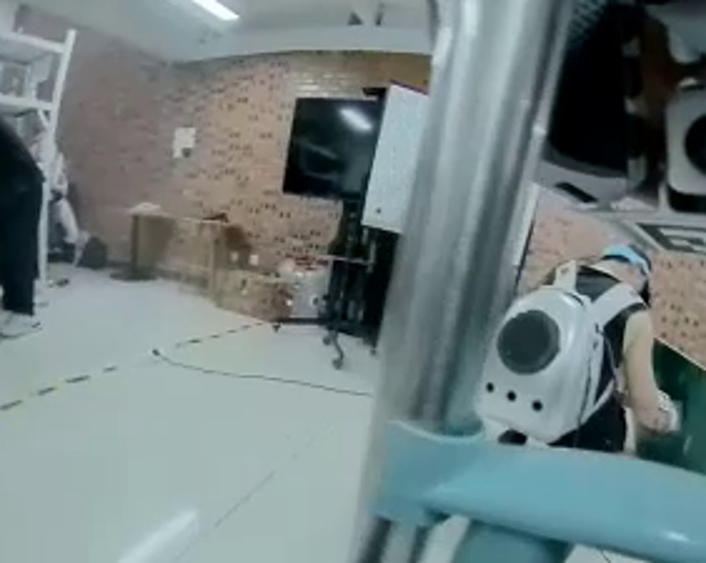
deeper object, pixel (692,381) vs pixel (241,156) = Pixel (241,156)
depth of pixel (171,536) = 2.4 ft
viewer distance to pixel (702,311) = 7.7 ft
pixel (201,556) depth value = 2.3 ft
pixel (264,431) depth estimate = 4.3 ft
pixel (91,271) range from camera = 13.8 ft
